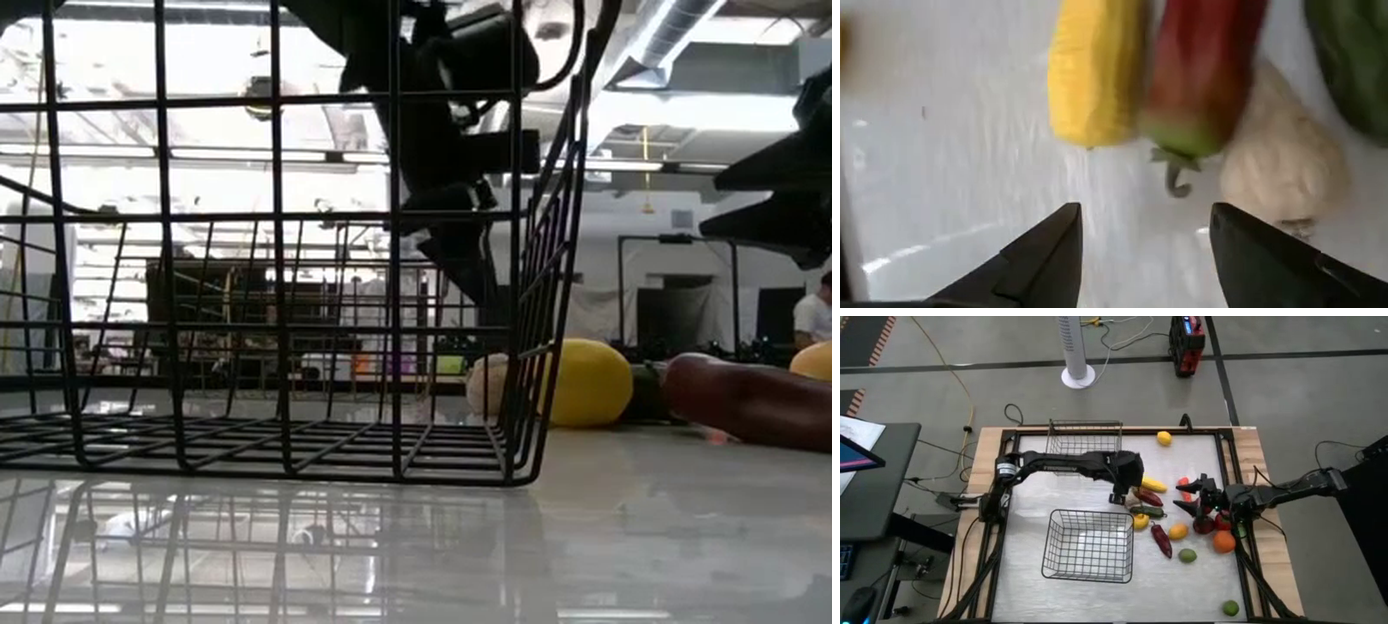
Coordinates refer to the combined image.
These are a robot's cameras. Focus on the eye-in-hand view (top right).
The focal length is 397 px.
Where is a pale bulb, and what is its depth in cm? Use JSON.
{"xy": [1283, 163], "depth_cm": 14.9}
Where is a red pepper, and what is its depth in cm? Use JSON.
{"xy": [1211, 41], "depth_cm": 15.1}
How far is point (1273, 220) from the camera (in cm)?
15.4
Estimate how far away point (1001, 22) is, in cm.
22.8
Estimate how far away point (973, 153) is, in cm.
23.8
